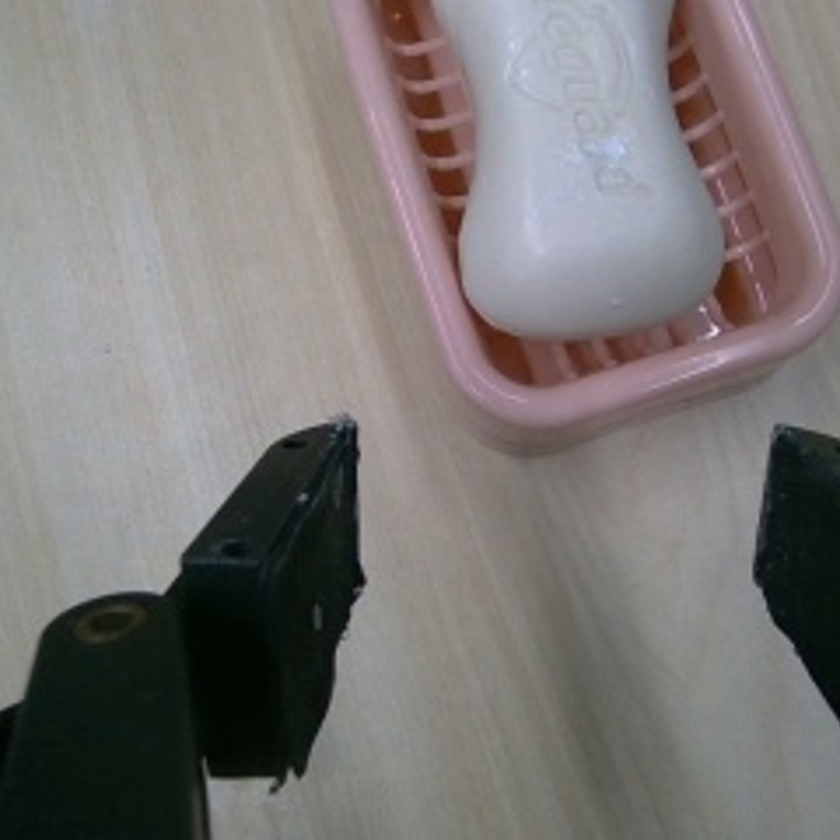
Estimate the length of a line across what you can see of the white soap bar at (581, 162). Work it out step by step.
Actual size: about 4.0 cm
Endpoints: (473, 173), (689, 152)
Size in pixels = sqrt((689 - 473)^2 + (173 - 152)^2) = 217 px
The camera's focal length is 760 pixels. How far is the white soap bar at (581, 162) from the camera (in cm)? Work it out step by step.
Distance from the camera = focal length * actual size / size in pixels = 760 * 4.0 / 217 = 14.0 cm
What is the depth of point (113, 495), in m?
0.175
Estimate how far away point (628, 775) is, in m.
0.167
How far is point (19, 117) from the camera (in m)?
0.189
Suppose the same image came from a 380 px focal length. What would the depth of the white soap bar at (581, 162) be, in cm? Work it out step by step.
Distance from the camera = focal length * actual size / size in pixels = 380 * 4.0 / 217 = 7.0 cm
